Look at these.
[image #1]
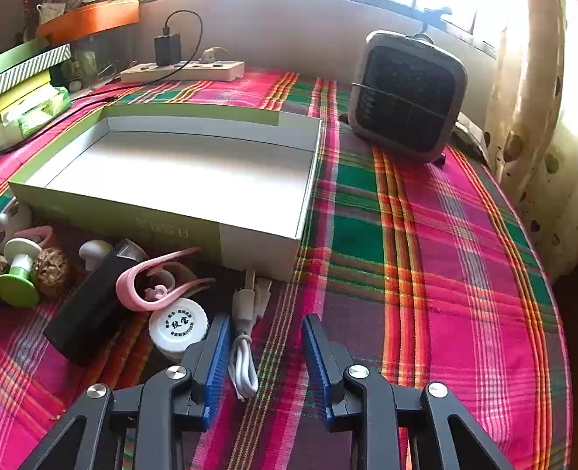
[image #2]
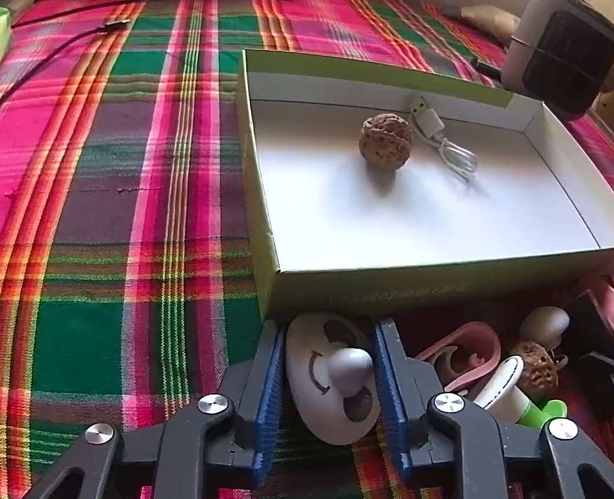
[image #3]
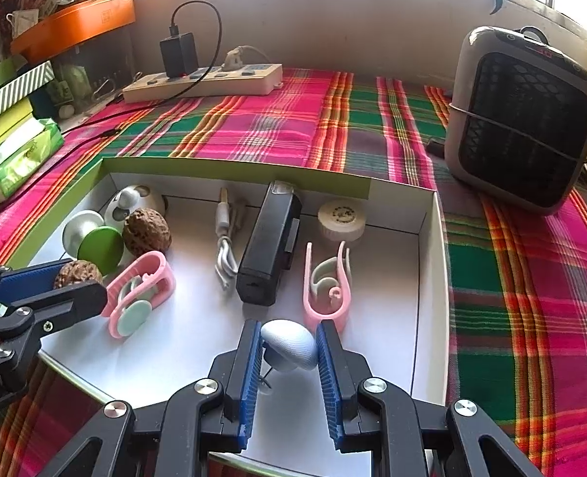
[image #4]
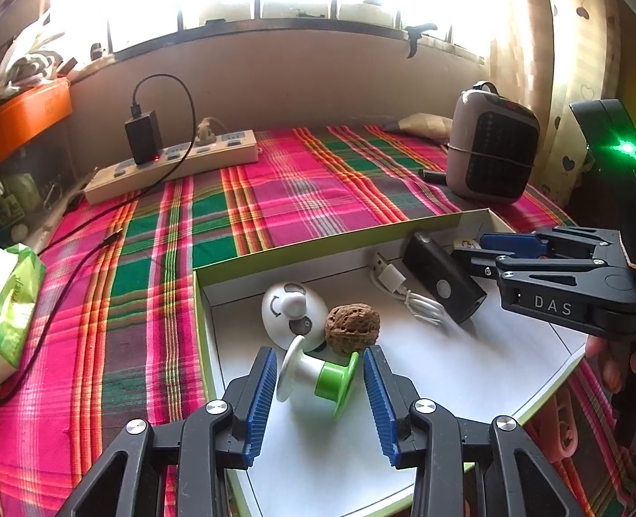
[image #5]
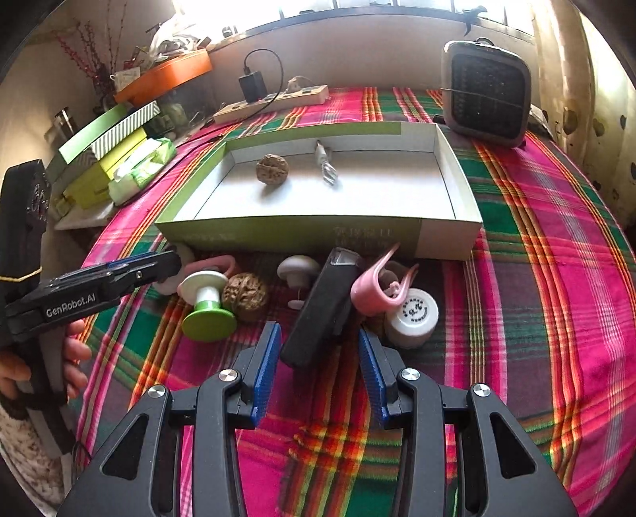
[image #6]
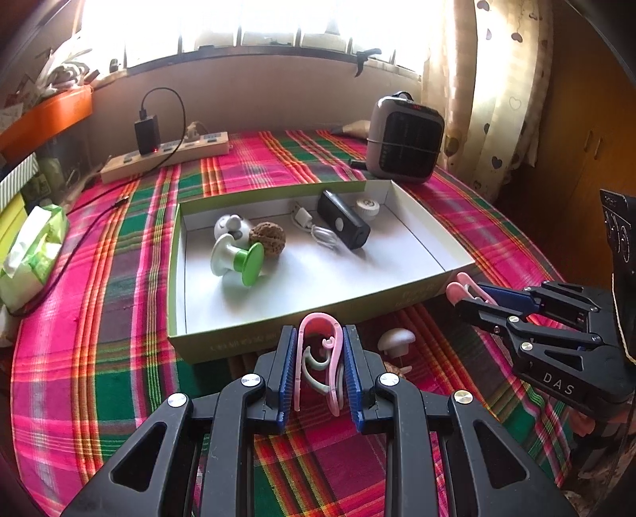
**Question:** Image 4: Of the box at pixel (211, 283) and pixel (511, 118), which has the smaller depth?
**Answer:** The box at pixel (211, 283).

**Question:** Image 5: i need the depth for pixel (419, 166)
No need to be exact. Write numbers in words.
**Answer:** Twenty-one centimetres.

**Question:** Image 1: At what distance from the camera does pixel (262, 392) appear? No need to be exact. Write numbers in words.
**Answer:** Ten centimetres.

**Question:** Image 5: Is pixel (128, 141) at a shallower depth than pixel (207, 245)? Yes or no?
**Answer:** No.

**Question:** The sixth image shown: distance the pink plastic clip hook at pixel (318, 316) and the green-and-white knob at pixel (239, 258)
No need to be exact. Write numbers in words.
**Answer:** Eight centimetres.

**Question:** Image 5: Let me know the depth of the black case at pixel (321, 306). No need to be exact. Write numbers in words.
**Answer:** Eleven centimetres.

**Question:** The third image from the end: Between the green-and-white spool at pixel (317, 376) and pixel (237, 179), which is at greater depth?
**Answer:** Pixel (237, 179).

